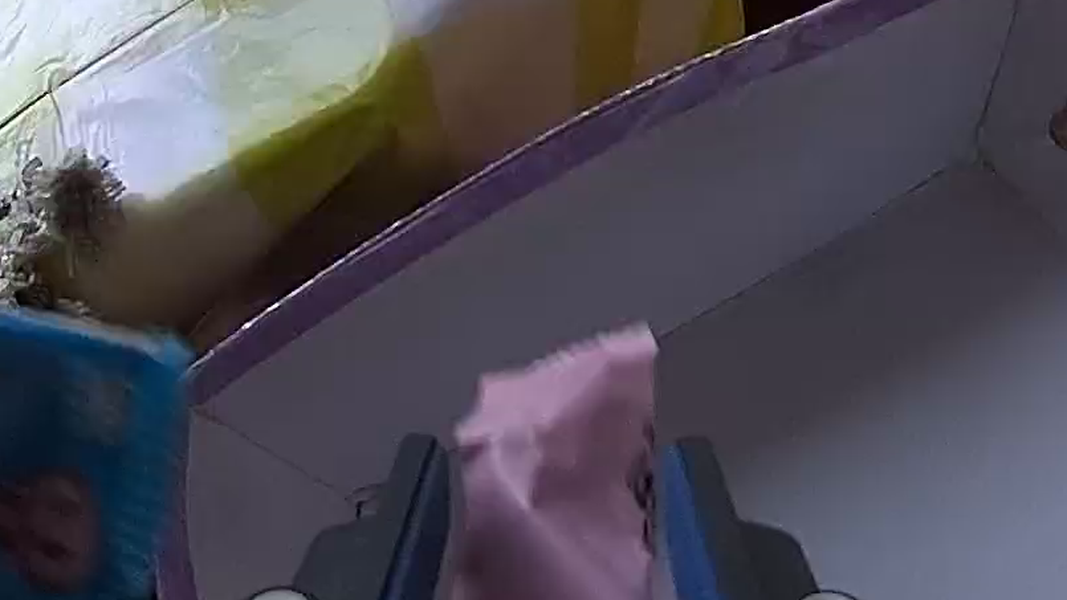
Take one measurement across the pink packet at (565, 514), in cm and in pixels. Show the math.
Real size ≈ 2.6 cm
Edges: (460, 514), (647, 514)
Size in the image = 647 - 460 = 187 px
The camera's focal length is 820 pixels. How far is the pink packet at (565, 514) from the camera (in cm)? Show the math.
Depth = focal length × real size / size in the image = 820 × 2.6 / 187 = 11.4 cm
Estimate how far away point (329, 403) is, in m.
0.231
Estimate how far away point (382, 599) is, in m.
0.084
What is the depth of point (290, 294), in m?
0.202
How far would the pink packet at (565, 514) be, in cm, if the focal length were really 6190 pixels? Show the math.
Depth = focal length × real size / size in the image = 6190 × 2.6 / 187 = 86.1 cm
